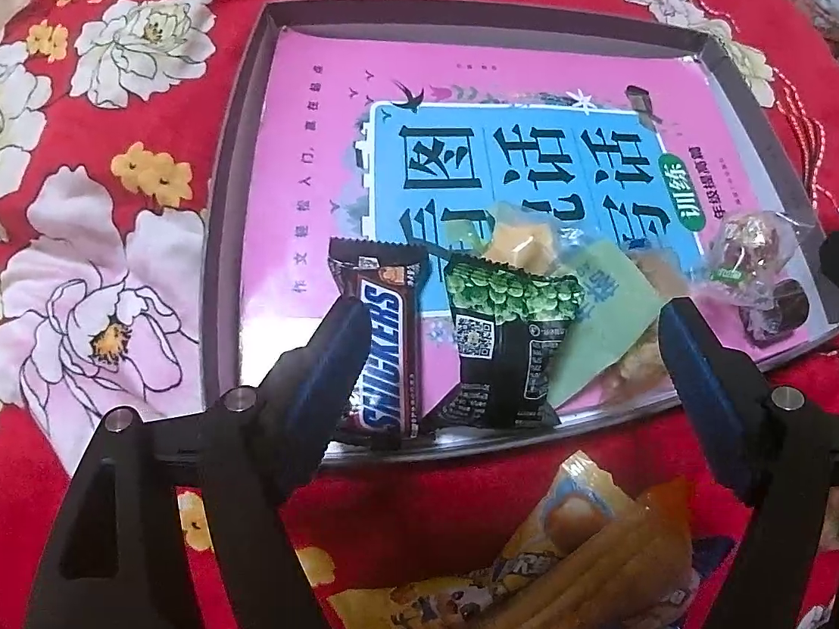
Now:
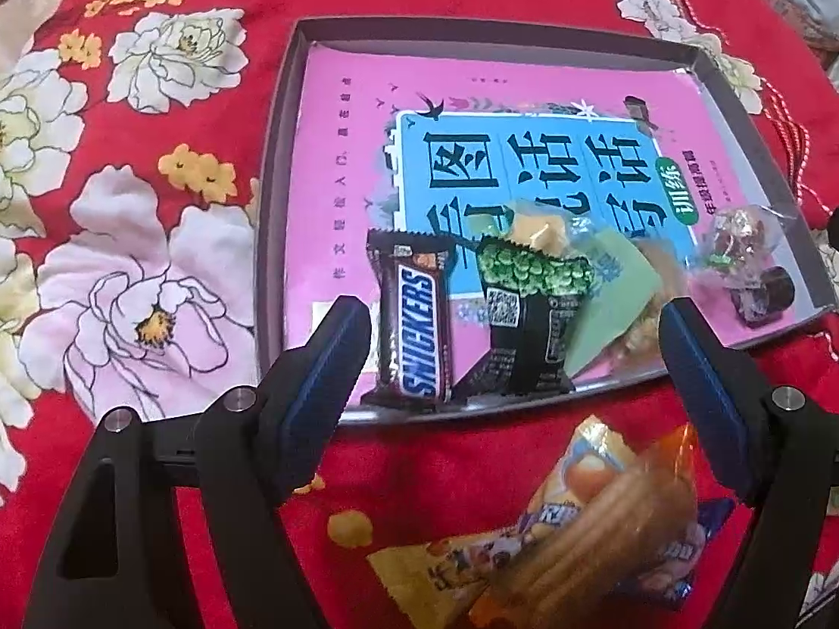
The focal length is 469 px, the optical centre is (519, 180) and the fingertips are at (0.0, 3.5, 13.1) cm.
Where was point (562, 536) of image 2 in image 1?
[540, 586]
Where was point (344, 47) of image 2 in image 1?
[317, 31]
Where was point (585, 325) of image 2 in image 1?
[573, 351]
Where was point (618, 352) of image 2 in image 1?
[611, 380]
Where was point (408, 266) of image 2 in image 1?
[372, 282]
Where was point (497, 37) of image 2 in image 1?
[487, 20]
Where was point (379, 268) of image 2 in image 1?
[341, 282]
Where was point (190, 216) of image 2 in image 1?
[145, 220]
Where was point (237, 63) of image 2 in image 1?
[203, 51]
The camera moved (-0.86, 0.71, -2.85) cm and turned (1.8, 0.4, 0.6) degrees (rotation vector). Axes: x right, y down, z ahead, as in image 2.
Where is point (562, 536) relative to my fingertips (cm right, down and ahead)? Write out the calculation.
Match in image 1: (540, 586)
Lens distortion: too large to triangulate
Depth ≈ 13.1 cm
Right of the camera ≈ 1.5 cm
Down from the camera ≈ 12.7 cm
Offset = (right, down, depth) - fingertips = (1.5, 12.7, 13.1) - (0.0, 3.5, 13.1) = (1.5, 9.2, 0.0) cm
Is that point where the fingertips would close? no
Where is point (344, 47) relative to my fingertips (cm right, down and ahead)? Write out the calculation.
Match in image 1: (317, 31)
Lens distortion: too large to triangulate
Depth ≈ 27.3 cm
Right of the camera ≈ -11.0 cm
Down from the camera ≈ -8.4 cm
Offset = (right, down, depth) - fingertips = (-11.0, -8.4, 27.3) - (0.0, 3.5, 13.1) = (-11.0, -11.9, 14.2) cm
Is that point where the fingertips would close? no
